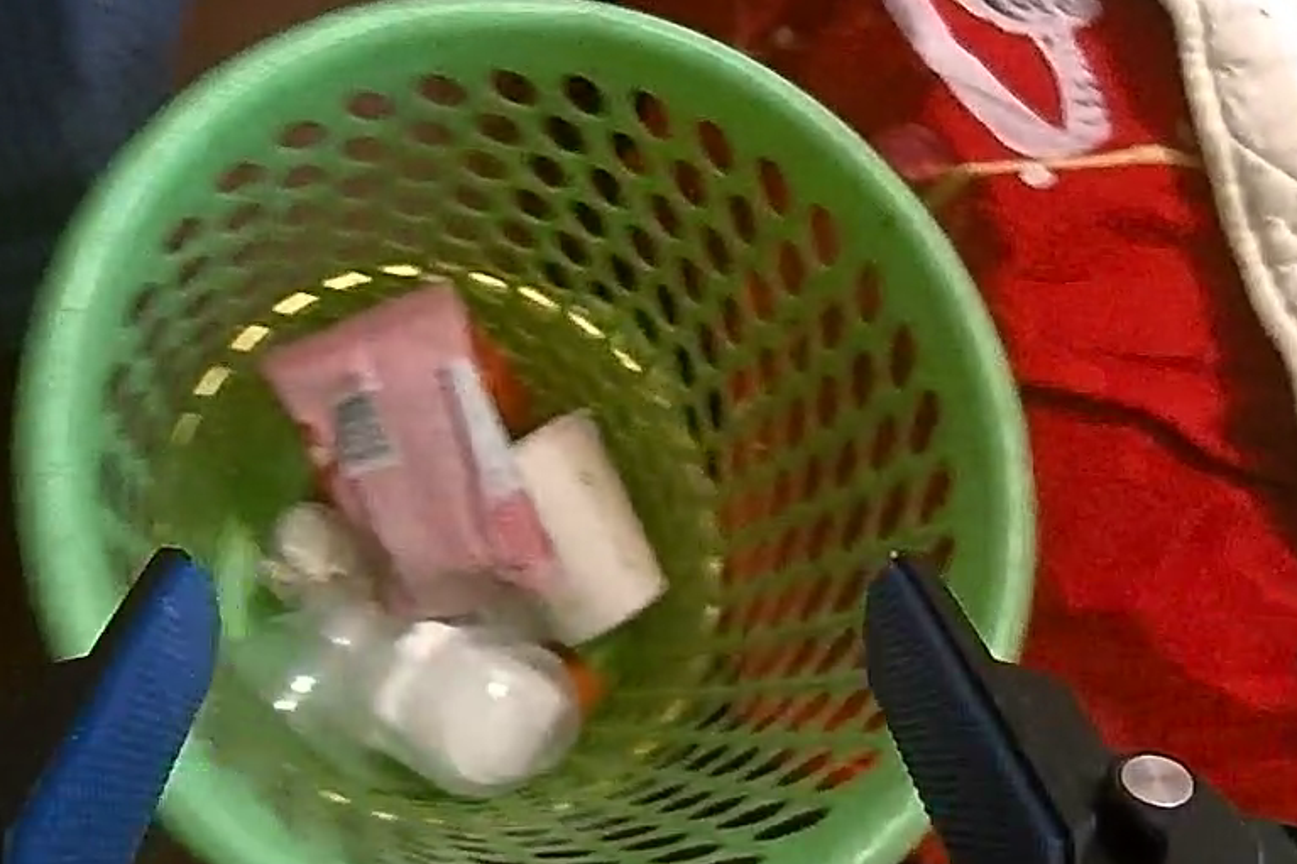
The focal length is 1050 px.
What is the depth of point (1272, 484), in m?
0.269
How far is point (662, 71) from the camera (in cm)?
31.5
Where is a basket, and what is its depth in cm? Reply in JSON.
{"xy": [195, 147], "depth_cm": 24.9}
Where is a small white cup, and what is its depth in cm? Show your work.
Pixel: (594, 504)
Edge pixels: (532, 432), (618, 627)
Span in the image = √((618 − 532)² + (627 − 432)²) = 213 px
Actual span ≈ 8.7 cm
Distance from the camera = focal length × actual span ÷ span in the image = 1050 × 8.7 ÷ 213 = 42.9 cm
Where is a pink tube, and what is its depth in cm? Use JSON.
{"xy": [406, 453], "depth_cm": 37.5}
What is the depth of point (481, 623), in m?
0.388
